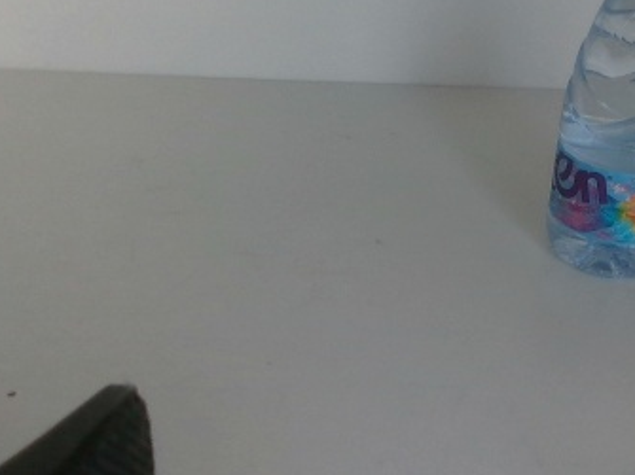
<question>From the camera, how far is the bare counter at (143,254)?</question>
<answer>Roughly 45 centimetres</answer>
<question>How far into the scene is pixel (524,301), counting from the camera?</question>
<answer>Roughly 41 centimetres</answer>
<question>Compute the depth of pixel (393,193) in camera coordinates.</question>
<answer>Roughly 50 centimetres</answer>
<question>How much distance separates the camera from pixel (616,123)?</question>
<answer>Roughly 38 centimetres</answer>
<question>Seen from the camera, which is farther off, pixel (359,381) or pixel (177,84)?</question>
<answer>Pixel (177,84)</answer>
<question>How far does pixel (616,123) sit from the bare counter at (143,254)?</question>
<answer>Roughly 24 centimetres</answer>
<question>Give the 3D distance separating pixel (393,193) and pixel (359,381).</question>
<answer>Roughly 16 centimetres</answer>
